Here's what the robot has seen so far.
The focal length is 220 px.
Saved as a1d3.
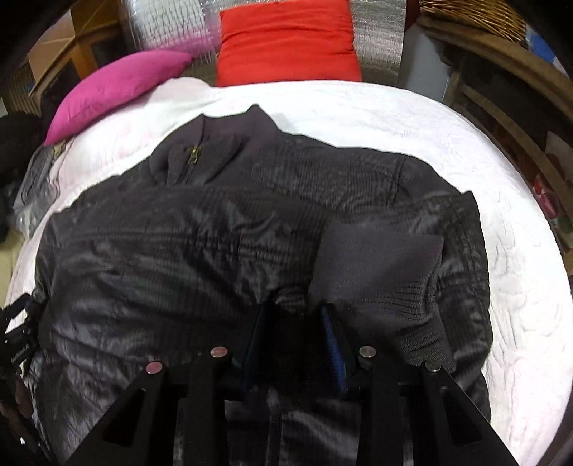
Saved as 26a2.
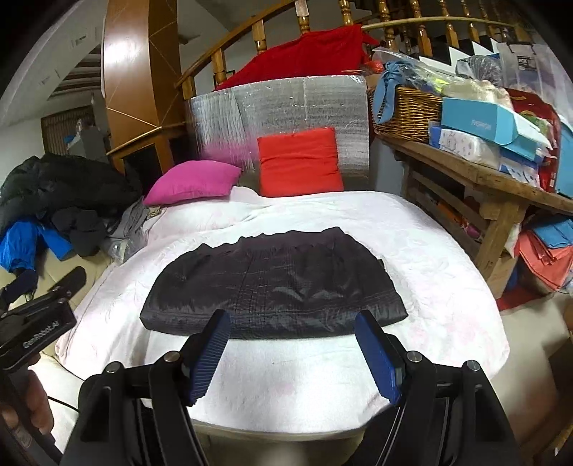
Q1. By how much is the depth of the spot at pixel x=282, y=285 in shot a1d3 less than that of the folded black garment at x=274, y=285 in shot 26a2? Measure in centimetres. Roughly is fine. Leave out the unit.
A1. 26

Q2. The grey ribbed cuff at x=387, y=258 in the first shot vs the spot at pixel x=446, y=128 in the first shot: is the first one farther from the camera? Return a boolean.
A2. False

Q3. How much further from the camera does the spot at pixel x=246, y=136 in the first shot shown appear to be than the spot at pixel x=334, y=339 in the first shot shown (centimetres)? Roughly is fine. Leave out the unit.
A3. 13

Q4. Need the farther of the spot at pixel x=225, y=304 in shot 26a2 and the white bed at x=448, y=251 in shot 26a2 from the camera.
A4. white bed at x=448, y=251 in shot 26a2

